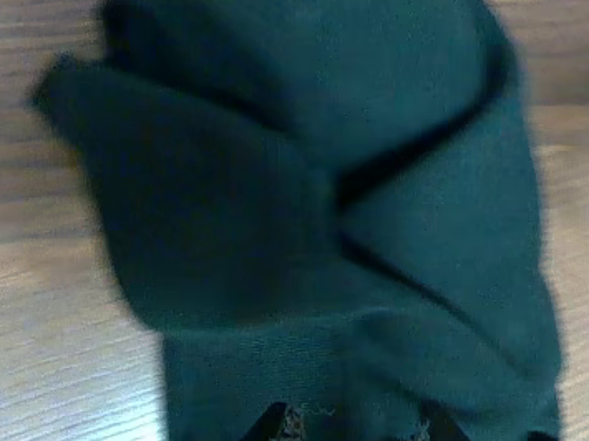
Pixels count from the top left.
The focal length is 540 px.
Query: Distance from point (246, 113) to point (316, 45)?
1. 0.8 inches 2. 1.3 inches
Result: 2
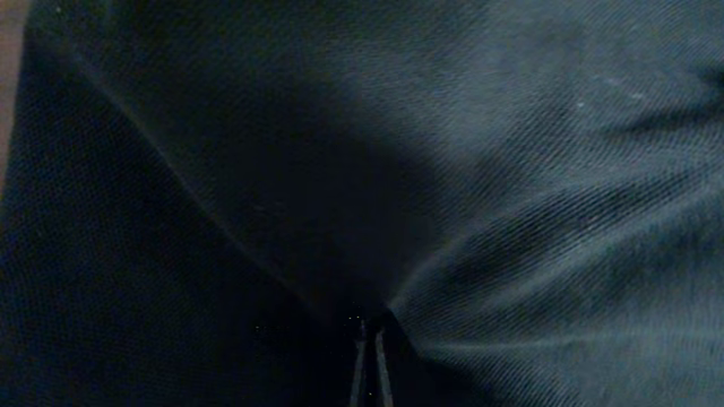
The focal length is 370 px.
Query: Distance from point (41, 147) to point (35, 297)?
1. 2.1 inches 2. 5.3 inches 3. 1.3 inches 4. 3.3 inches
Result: 3
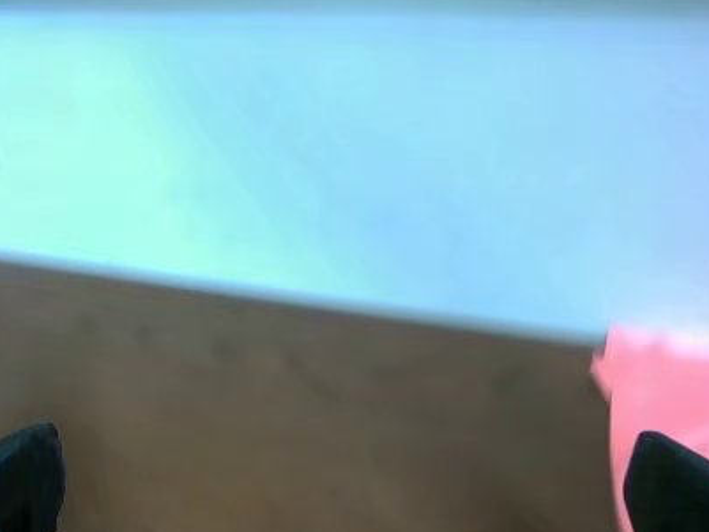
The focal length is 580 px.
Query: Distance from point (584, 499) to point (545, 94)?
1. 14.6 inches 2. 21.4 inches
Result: 1
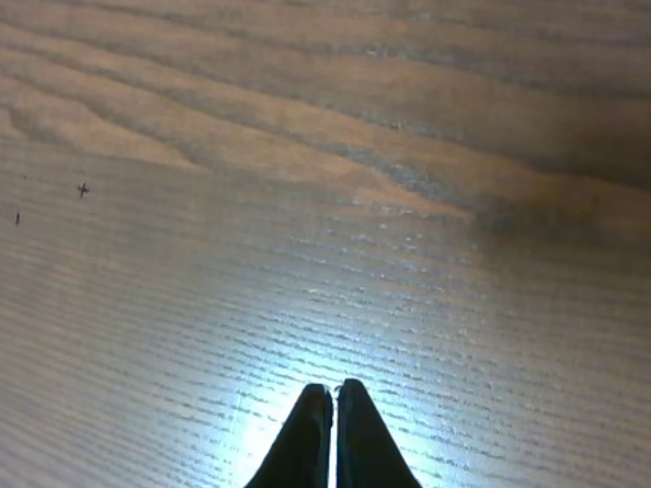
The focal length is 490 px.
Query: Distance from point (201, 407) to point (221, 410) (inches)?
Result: 0.3 inches.
